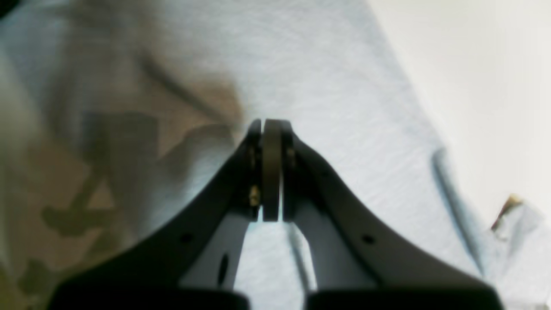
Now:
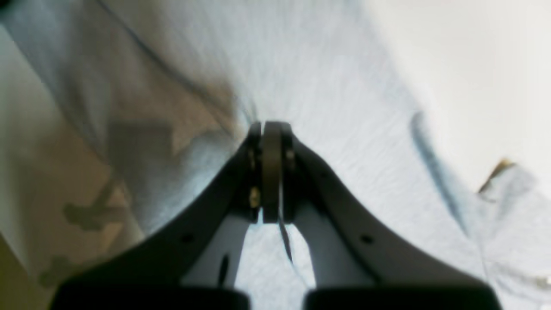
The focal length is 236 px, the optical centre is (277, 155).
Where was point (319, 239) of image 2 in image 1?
on the gripper
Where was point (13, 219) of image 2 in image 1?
out of view
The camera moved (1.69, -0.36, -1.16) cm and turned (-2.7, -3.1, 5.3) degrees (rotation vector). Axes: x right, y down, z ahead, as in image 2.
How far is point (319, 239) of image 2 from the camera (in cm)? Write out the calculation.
In image 1: it moves with the camera, so can't triangulate
Depth ~ 7.8 cm
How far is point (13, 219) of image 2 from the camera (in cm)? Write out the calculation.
In image 1: out of view, so can't triangulate
Depth ~ 18.3 cm
